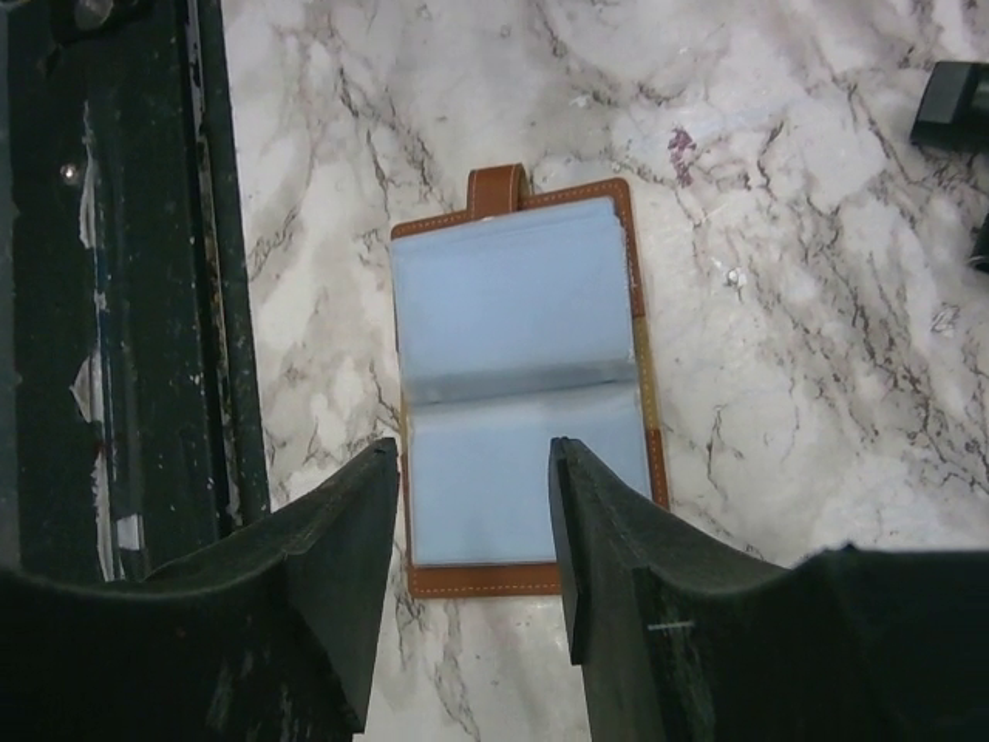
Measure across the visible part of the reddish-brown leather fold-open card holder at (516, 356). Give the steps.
Real span: about 16.8 cm
Edges: (518, 166), (540, 593)
Span in pixels = sqrt((540 - 518)^2 + (593 - 166)^2) = 428 px
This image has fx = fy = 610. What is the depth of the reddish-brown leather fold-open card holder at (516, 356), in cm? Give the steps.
Depth = focal length * real span / span in pixels = 610 * 16.8 / 428 = 23.9 cm
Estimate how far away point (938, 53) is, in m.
0.216
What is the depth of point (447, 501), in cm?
23.5
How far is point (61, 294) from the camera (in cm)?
33.1
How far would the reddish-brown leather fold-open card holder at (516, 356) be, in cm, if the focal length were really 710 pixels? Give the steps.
Depth = focal length * real span / span in pixels = 710 * 16.8 / 428 = 27.9 cm
